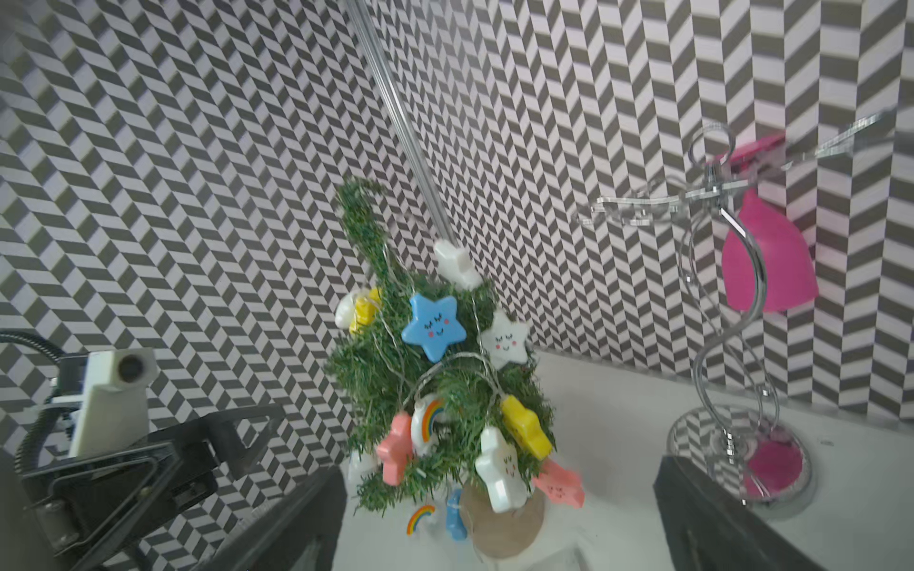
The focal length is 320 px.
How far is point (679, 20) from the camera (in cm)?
33.5
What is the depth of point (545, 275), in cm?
68.5
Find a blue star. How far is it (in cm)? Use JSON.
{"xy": [433, 329], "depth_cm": 30.4}
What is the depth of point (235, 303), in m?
0.645
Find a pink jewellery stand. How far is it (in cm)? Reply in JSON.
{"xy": [753, 457], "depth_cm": 39.7}
